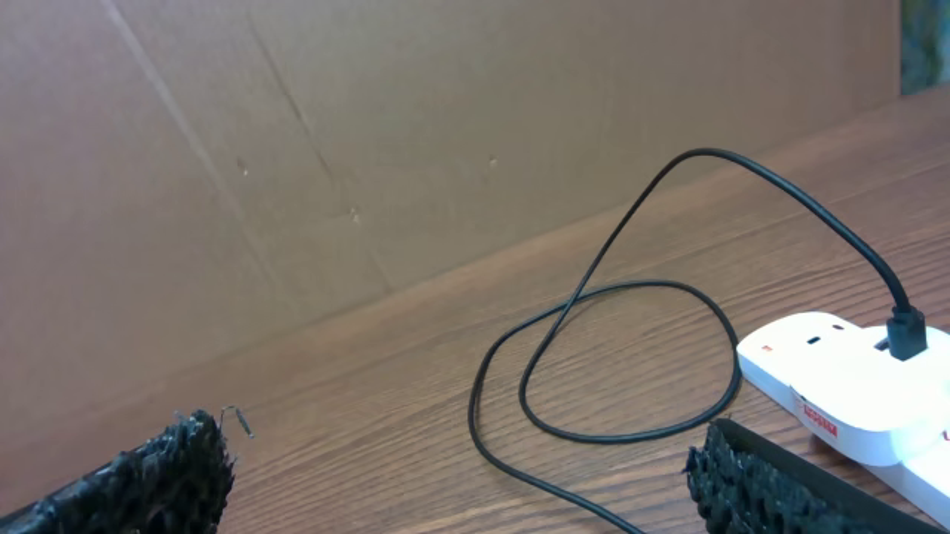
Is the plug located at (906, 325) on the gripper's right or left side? Right.
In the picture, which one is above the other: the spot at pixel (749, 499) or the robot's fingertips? The robot's fingertips.
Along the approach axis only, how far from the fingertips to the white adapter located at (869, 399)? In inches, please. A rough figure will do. ~4 in.
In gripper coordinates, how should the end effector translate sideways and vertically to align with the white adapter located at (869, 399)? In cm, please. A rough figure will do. Right by 18 cm, down by 7 cm.
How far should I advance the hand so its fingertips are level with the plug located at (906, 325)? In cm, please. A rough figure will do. ~11 cm.
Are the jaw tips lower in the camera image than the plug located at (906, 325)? Yes.
